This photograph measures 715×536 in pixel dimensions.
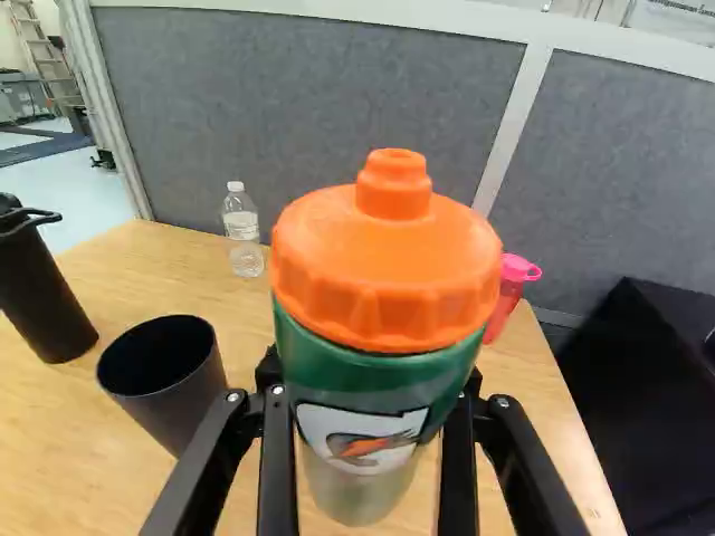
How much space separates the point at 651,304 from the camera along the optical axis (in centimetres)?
49.9

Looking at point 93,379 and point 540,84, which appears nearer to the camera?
point 93,379

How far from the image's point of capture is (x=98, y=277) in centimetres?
54.3

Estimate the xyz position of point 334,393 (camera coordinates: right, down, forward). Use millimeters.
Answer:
(-8, 30, 70)

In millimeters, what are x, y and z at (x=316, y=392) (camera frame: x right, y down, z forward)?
(-14, 31, 73)

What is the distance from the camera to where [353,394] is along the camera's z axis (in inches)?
2.68

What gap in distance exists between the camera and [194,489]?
0.085 metres

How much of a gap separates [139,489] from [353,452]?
35.8cm

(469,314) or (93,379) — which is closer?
(469,314)

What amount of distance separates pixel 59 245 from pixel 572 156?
3.056m

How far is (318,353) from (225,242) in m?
0.738

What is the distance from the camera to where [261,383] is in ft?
0.411

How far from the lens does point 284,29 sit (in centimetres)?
46.6

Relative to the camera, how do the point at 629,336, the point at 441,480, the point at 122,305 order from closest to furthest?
1. the point at 441,480
2. the point at 122,305
3. the point at 629,336

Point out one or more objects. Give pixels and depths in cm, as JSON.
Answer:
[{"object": "green bottle", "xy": [335, 379], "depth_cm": 6.6}]

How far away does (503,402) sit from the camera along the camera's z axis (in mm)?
121

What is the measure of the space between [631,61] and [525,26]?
175mm

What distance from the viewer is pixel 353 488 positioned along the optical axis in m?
0.112
